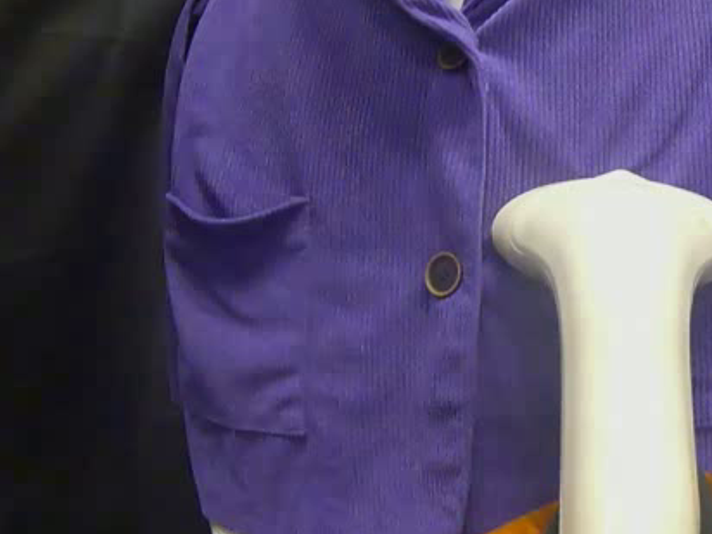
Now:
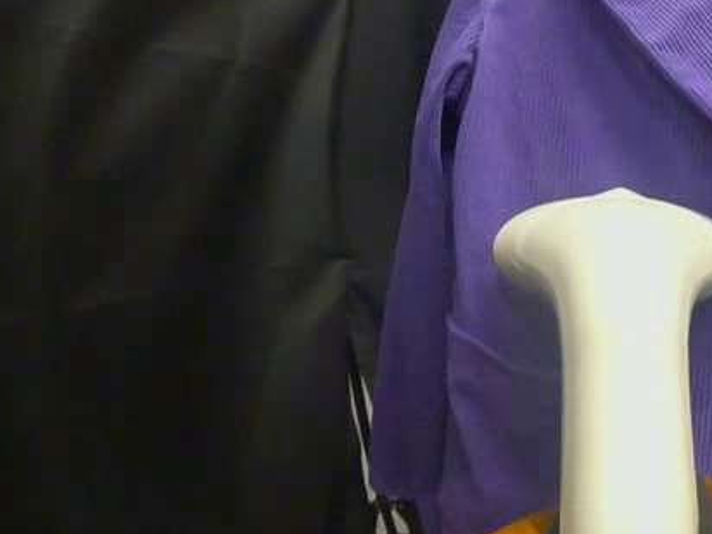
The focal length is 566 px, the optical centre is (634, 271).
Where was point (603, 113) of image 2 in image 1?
[303, 6]
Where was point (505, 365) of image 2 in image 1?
[203, 228]
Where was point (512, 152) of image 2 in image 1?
[233, 49]
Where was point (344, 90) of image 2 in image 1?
hidden
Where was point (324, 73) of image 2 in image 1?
hidden
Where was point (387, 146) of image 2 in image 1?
hidden
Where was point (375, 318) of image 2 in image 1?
hidden
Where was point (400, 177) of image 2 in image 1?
hidden
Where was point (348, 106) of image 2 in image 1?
hidden
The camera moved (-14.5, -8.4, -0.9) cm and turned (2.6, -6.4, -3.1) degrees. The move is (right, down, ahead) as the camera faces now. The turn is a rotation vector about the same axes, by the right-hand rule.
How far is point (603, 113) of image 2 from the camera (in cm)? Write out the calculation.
Match in image 1: (303, 6)
Lens distortion: too large to triangulate
Estimated depth ≈ 30.4 cm
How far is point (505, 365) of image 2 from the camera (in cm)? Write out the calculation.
Match in image 1: (203, 228)
Lens distortion: too large to triangulate
Estimated depth ≈ 28.6 cm
